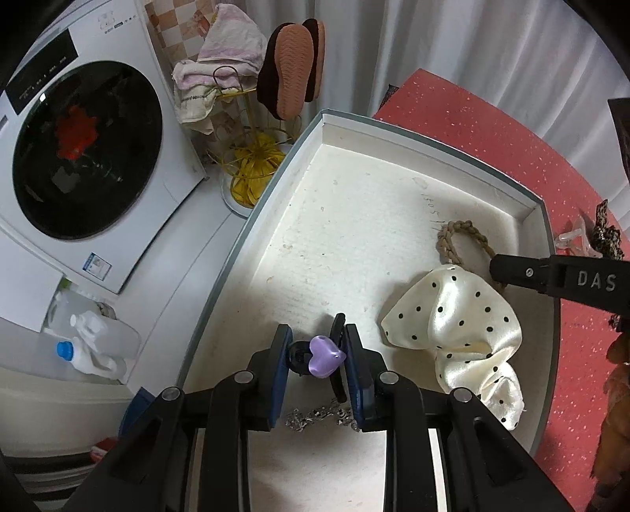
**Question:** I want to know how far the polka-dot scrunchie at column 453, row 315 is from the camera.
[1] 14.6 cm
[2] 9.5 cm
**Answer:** [2]

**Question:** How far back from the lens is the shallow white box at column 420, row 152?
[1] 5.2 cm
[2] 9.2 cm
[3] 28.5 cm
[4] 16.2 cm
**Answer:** [4]

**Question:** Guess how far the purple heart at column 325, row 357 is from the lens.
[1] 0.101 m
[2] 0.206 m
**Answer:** [1]

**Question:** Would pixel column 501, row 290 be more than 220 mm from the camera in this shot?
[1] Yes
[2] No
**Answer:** [2]

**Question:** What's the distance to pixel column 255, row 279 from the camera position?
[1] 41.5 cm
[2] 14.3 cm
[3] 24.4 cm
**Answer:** [2]

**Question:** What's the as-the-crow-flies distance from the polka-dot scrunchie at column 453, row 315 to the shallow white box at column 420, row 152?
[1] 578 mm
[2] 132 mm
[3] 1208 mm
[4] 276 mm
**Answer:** [2]

